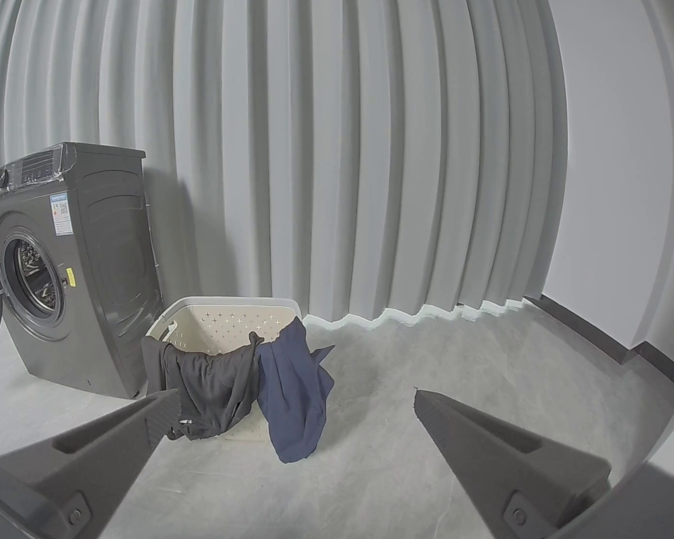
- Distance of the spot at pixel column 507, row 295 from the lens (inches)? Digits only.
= 59.0
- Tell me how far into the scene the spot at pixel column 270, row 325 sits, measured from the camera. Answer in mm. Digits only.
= 756
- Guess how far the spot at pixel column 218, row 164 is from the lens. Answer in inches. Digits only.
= 38.1
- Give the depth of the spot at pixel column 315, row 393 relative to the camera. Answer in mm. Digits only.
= 501
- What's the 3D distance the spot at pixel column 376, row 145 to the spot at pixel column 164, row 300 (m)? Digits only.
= 1.199
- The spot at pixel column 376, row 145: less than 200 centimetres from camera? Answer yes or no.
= Yes
